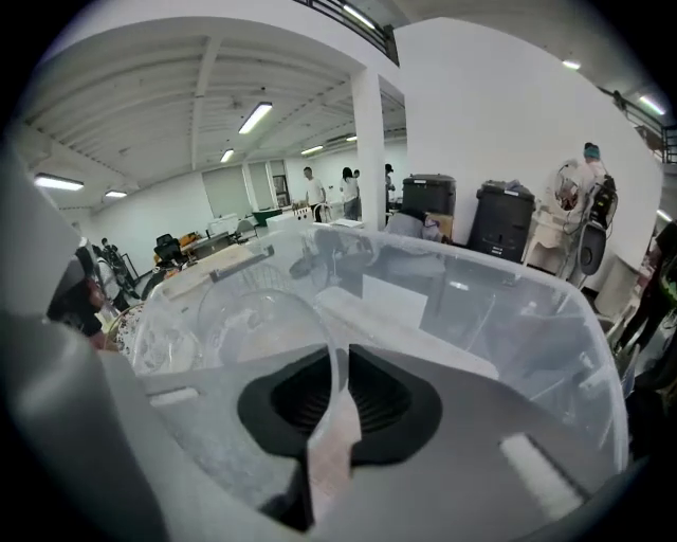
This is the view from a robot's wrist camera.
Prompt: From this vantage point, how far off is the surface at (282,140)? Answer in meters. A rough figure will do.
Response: I'd say 3.80 m.

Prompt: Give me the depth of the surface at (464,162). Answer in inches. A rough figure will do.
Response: It's roughly 59 in from the lens.

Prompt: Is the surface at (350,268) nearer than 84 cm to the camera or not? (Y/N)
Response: Y

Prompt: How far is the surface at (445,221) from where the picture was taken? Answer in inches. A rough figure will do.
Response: 53 in or so.

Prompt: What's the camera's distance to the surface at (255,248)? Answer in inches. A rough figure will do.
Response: Close to 14 in.

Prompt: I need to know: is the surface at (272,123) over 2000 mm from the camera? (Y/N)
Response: Y

